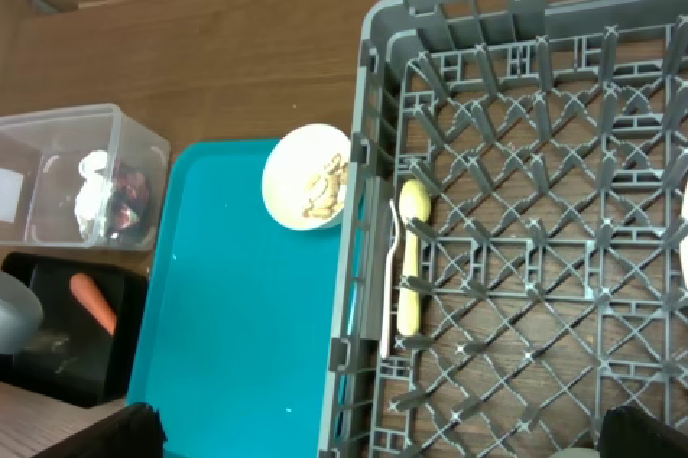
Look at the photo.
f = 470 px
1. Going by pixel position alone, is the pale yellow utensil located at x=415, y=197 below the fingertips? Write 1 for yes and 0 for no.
0
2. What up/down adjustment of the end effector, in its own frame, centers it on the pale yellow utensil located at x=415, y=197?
0.068 meters down
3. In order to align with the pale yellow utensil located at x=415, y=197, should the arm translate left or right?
Right
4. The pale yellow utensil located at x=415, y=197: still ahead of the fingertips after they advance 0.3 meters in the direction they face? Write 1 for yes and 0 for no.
1
